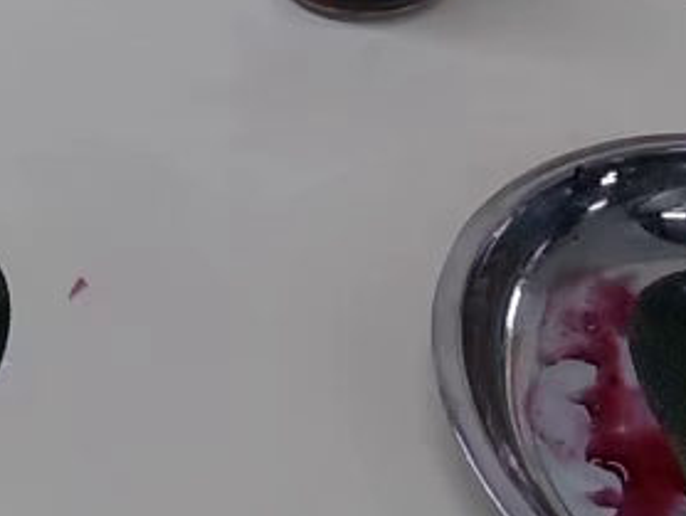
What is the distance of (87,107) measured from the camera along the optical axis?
272 mm

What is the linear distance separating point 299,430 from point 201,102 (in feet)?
0.38

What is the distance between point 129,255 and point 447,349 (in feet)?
0.28

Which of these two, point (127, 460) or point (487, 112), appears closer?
point (127, 460)

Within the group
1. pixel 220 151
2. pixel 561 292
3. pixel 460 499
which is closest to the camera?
pixel 460 499

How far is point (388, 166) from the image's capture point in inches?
10.36

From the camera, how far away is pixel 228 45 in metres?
0.30

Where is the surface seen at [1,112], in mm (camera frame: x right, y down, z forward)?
(-97, -42, 267)

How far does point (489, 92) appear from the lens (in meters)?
0.29

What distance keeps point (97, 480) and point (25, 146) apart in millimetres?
108

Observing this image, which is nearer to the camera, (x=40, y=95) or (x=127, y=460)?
(x=127, y=460)

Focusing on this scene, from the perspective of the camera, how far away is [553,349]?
211mm

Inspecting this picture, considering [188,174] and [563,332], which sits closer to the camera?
[563,332]

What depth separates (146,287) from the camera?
22.5cm

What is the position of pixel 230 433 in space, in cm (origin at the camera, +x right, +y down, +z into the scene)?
(-2.3, 3.6, 19.8)

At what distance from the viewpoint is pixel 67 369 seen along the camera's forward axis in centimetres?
20.7

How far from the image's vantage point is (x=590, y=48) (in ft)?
1.02

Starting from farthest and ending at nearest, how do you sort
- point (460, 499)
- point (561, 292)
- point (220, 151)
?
point (220, 151) > point (561, 292) > point (460, 499)

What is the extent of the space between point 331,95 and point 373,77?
0.051 feet

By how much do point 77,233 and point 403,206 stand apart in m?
0.08

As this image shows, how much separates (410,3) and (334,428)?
16.5cm

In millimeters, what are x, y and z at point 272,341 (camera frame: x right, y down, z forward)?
(-16, 19, 216)

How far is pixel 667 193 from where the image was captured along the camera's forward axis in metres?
0.24
